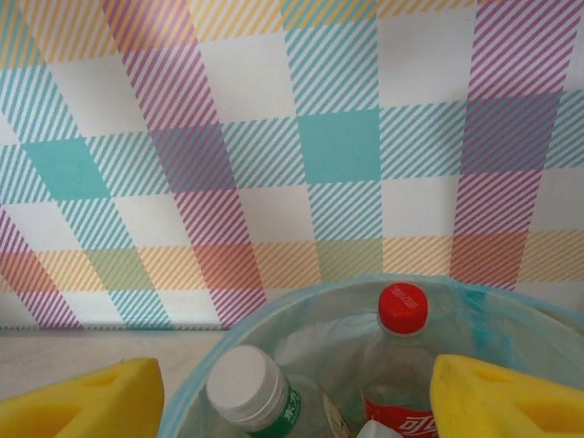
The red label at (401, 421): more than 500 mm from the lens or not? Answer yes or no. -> No
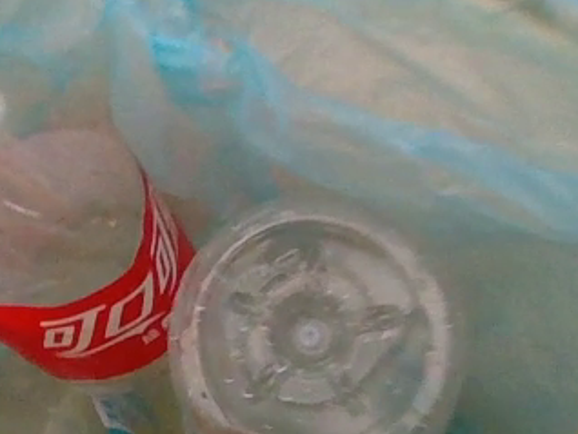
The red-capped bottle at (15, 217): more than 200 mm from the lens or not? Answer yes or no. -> No
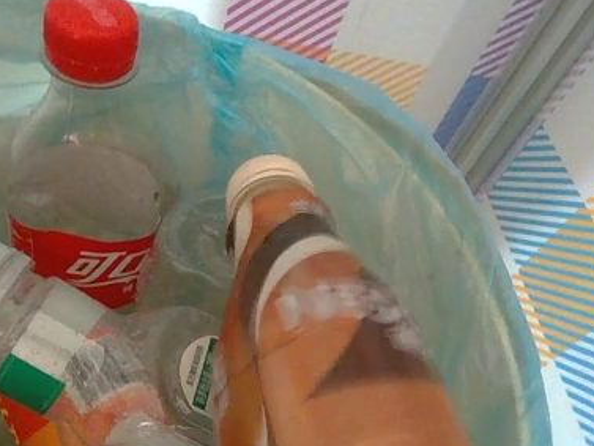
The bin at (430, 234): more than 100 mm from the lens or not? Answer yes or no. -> Yes
